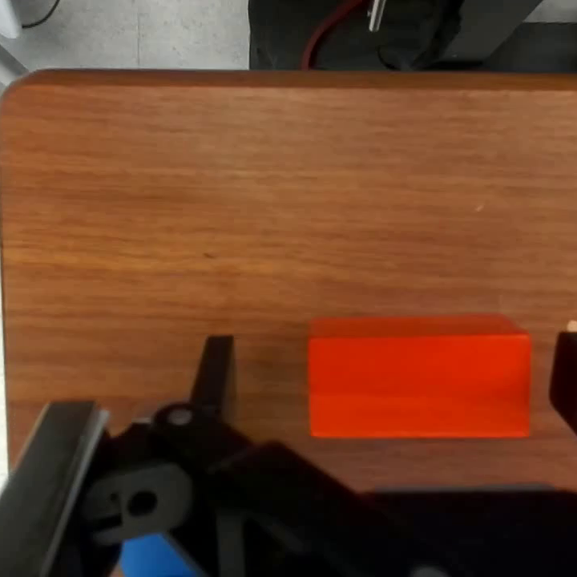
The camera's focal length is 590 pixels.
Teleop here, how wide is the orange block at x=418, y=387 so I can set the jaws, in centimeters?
Approximately 3.5cm
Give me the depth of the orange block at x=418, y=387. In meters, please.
Approximately 0.157m
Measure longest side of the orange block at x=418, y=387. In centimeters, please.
Approximately 5.8cm
